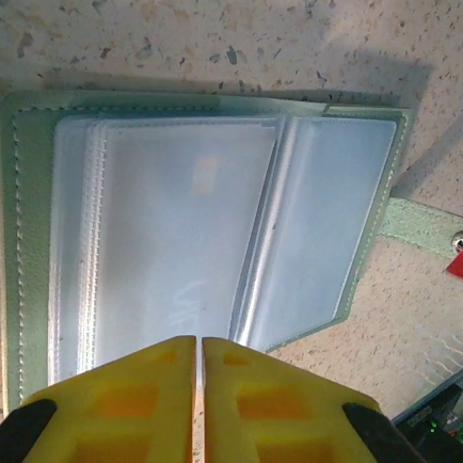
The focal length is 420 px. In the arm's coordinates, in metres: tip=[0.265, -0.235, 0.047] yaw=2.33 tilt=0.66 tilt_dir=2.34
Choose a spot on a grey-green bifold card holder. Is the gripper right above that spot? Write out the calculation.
Grey-green bifold card holder: pixel (163, 217)
Going straight down, the gripper lands at: (136, 295)
Error right in the image ≈ 0.009 m
Error up in the image ≈ 0.021 m
Image right, in the arm's axes = (cos(yaw), sin(yaw)) = (cos(2.33), sin(2.33)) = (-0.688, 0.725)
Image up, in the arm's axes = (-sin(yaw), cos(yaw)) = (-0.725, -0.688)
Move = error right * image right + error up * image up = 0.009 * (-0.688, 0.725) + 0.021 * (-0.725, -0.688) = (-0.021, -0.008) m
Goal = tip + move = (0.265, -0.235) + (-0.021, -0.008) = (0.244, -0.243) m
Length of the move = sqrt((-0.021)^2 + (-0.008)^2) = 0.022 m
Lined up (within 0.02 m)? 0.022 >= 0.02, so no
